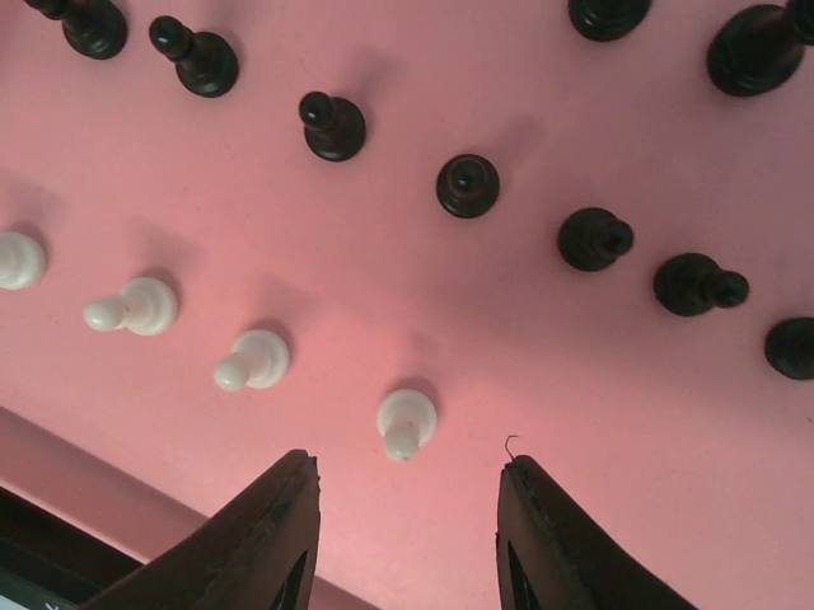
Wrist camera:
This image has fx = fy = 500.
> What two moves in the plane perpendicular to the gripper's axis would put the TCP in line with the white pawn at (x=258, y=361)? I need it in centimetres.
4.0 centimetres left, 0.4 centimetres up.
> How far must the fingertips go to be at the cream-white pawn at (x=408, y=418)? I need it in centimetres.
3.1 centimetres.
> How far past the fingertips, in the pointing direction, is the white pawn at (x=258, y=361)? I need it in centimetres.
3.6 centimetres.
